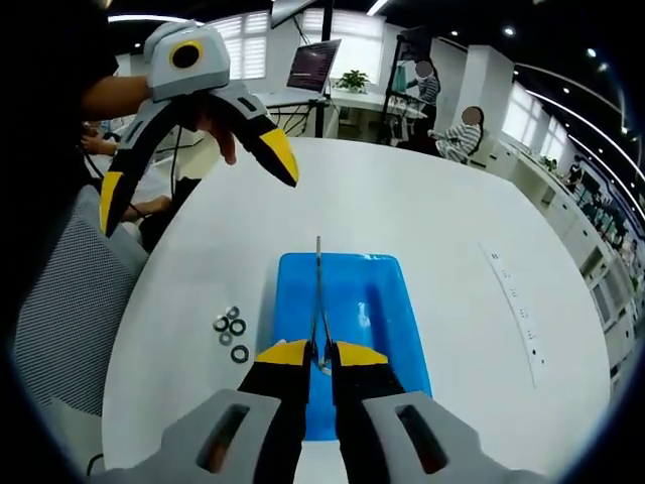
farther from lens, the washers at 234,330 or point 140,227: Point 140,227.
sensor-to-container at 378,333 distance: 21 cm.
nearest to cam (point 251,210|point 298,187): Point 251,210.
